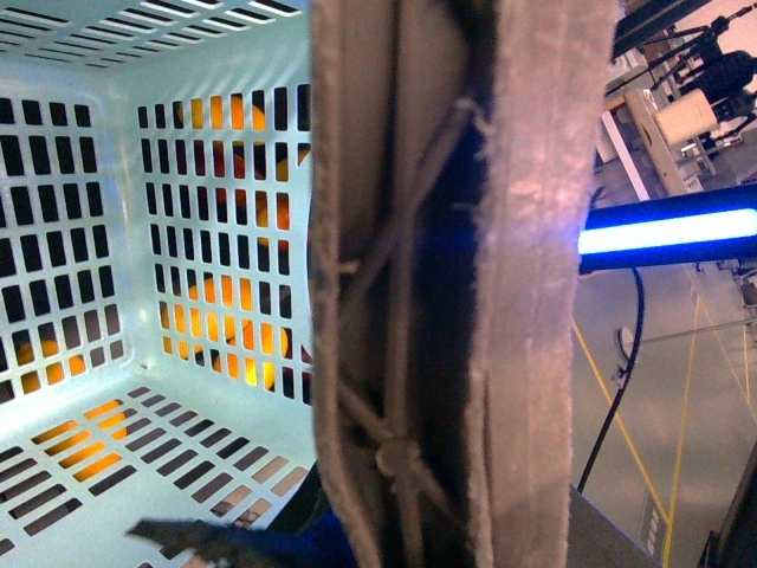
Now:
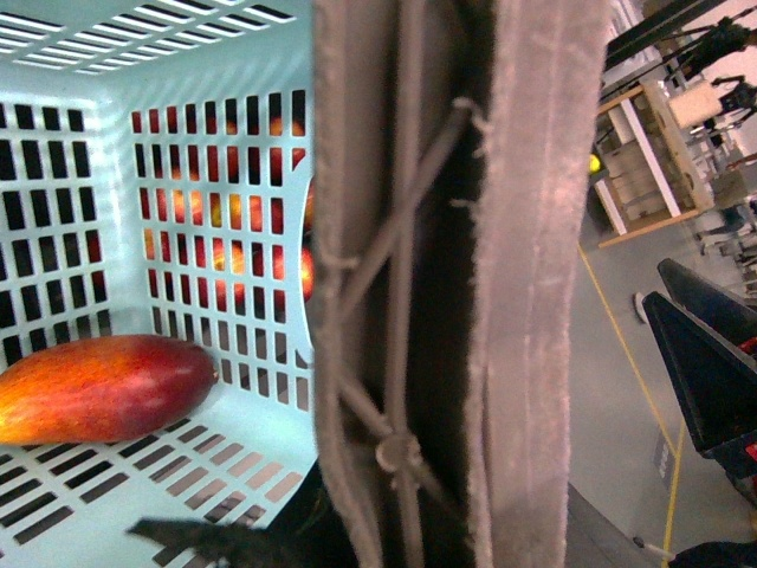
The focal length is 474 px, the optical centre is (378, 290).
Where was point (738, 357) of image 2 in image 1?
moved
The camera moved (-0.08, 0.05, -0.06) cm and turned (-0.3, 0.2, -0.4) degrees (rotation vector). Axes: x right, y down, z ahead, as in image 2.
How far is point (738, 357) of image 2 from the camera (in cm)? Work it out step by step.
Match in image 1: it moved, so can't triangulate
Depth ≈ 21.9 cm
